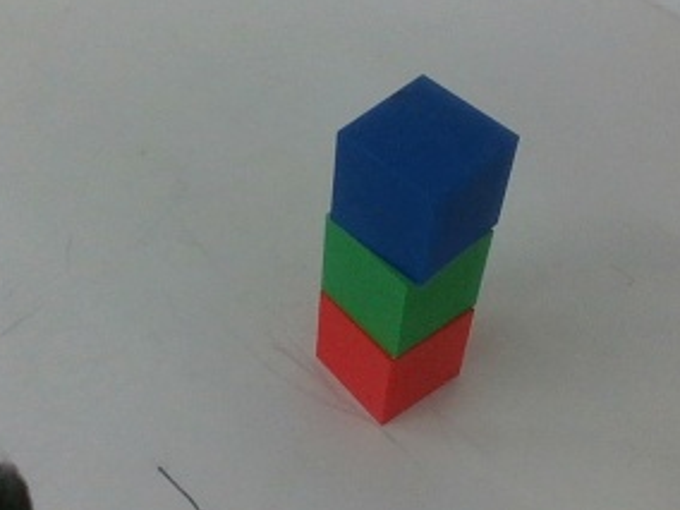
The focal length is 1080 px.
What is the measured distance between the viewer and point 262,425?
19.34 inches

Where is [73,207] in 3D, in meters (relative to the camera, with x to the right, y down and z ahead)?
(-0.142, -0.026, 0.571)

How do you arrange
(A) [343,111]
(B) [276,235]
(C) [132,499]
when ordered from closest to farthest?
(C) [132,499] < (B) [276,235] < (A) [343,111]

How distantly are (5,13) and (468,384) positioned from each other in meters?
0.382

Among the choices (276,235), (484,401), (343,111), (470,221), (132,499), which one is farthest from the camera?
(343,111)

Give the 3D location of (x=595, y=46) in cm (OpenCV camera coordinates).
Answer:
(16.4, -13.4, 70.8)

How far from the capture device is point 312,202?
0.589 m

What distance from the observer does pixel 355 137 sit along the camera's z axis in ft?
1.370

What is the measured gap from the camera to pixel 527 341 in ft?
1.767

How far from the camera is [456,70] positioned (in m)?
0.677

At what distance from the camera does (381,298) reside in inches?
17.80

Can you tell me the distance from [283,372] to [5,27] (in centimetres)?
31.1

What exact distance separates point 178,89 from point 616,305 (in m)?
0.281

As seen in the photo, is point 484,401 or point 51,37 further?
point 51,37

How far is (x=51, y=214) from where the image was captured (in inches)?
22.32

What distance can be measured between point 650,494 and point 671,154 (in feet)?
0.766

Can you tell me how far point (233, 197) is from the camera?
58.7 cm

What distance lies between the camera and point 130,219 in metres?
0.569

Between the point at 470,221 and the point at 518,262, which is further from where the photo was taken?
the point at 518,262

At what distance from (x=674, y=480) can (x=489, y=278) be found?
134mm

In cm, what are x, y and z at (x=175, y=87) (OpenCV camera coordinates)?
(-9.8, -10.0, 64.3)

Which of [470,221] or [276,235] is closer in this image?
[470,221]

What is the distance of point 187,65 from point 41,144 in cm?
10.8
